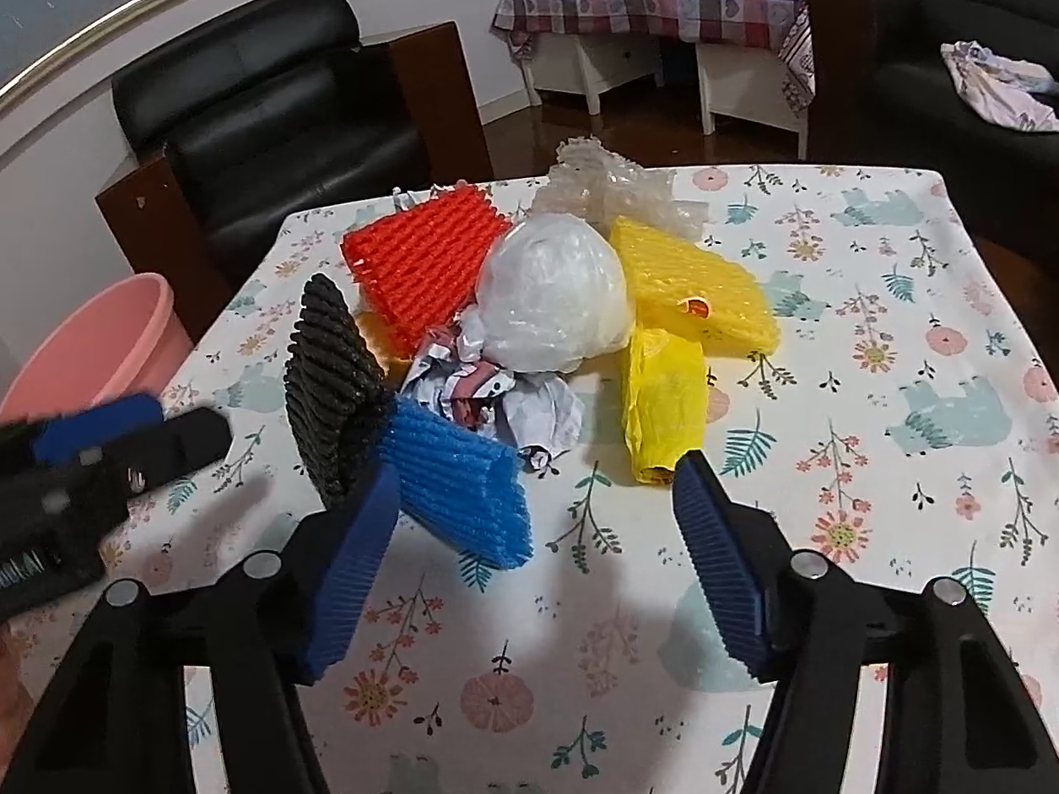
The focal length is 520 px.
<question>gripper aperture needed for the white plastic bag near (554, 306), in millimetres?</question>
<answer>About 54 mm.</answer>
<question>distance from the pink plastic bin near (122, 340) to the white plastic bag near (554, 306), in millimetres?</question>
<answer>About 449 mm.</answer>
